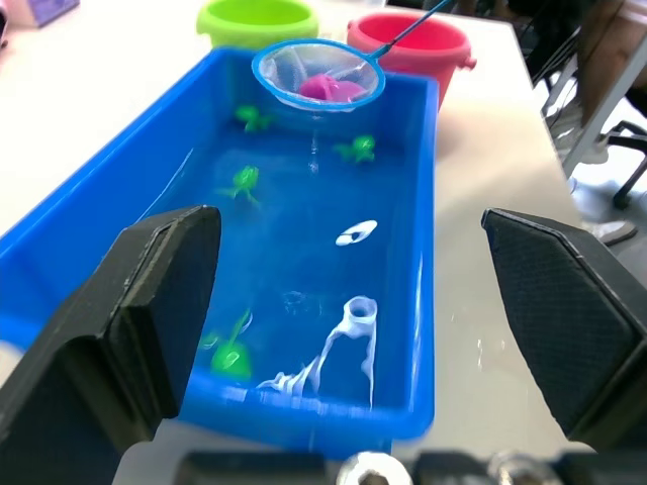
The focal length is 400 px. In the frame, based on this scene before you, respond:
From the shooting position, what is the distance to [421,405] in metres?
0.136

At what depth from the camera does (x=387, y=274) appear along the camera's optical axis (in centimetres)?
23.8

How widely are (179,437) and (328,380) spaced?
7.0 centimetres

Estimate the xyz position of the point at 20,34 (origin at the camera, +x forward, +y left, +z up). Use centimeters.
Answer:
(51.4, 39.3, 27.0)

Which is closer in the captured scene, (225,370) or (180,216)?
(180,216)

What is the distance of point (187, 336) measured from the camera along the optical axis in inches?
2.86

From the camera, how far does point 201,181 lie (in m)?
0.292

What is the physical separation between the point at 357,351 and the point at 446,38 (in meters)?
0.300

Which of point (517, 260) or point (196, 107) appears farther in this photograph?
point (196, 107)

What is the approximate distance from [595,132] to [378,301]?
1.305m

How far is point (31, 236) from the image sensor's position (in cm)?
17.7

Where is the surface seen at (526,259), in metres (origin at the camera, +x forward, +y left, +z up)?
(0.081, -0.042, -0.004)

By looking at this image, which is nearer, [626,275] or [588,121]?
[626,275]

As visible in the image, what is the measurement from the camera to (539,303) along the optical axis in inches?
2.99

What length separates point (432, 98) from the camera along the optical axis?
0.881 feet

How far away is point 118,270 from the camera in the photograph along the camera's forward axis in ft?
0.205

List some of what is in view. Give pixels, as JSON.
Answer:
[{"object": "pink bucket", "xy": [412, 39]}]

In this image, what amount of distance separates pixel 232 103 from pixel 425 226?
22.3 cm
